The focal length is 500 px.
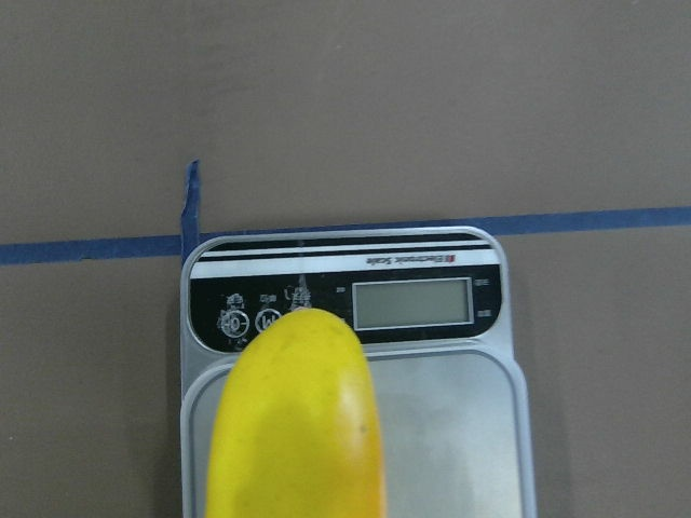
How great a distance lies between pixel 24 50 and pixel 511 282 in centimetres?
26.1

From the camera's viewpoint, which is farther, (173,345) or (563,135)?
(563,135)

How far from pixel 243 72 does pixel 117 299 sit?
125mm

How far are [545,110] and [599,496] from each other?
19.4cm

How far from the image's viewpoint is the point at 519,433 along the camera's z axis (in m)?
0.209

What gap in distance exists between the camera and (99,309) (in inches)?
9.12

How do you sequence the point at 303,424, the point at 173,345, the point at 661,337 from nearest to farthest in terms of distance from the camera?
the point at 303,424 → the point at 173,345 → the point at 661,337

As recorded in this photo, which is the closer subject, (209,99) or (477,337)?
(477,337)

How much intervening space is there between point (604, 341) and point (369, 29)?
196 millimetres

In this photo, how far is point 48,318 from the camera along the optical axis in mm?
230

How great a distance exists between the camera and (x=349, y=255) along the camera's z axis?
0.725ft

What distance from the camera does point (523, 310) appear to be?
24.7 cm

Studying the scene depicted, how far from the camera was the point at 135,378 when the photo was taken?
0.755 ft

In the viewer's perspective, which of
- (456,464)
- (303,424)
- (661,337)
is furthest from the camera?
(661,337)

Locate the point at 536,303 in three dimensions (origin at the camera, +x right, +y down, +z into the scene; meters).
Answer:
(0.094, 0.021, 0.248)

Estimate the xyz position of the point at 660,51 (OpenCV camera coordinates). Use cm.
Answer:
(16.8, -11.2, 26.6)

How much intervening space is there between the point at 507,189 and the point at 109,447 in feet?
0.740

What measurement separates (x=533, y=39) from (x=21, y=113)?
257 millimetres

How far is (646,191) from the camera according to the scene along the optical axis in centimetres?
25.8

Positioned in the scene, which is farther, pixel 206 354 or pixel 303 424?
pixel 206 354

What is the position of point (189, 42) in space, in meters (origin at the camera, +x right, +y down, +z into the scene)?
(-0.076, -0.107, 0.245)

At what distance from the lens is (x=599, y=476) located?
244 millimetres

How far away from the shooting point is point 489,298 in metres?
0.224
